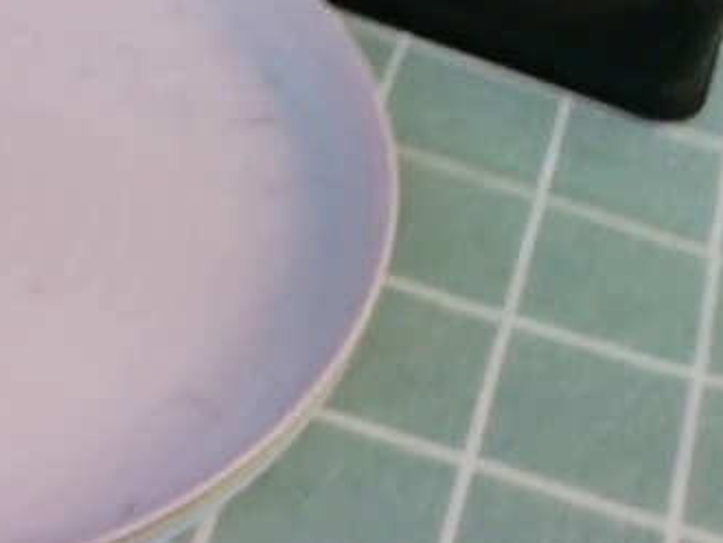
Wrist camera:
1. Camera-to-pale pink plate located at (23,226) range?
0.313 m.
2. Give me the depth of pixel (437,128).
0.363 m.
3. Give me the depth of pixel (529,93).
0.378 m.
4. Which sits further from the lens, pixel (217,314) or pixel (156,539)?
Pixel (217,314).
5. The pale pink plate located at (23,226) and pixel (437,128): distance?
0.114 m.
